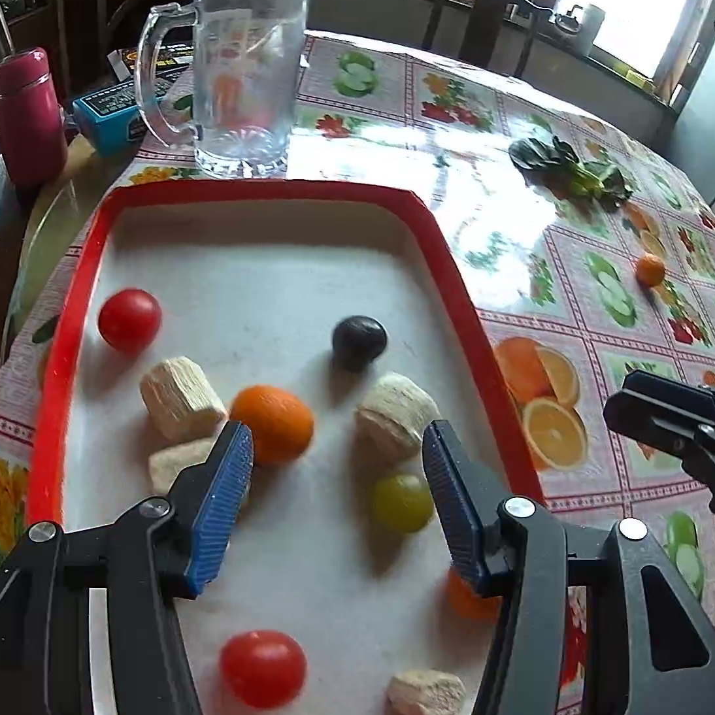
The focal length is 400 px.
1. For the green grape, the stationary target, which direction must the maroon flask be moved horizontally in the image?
Right.
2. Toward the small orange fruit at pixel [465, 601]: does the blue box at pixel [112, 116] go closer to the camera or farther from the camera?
Closer.
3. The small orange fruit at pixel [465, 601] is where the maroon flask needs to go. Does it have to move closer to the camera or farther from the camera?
Closer.
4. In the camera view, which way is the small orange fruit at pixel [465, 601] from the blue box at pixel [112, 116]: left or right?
Right.
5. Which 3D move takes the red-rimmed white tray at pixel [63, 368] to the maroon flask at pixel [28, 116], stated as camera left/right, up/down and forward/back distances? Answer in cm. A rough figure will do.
16 cm left, 21 cm up and 10 cm forward.
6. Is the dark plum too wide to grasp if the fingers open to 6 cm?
No.
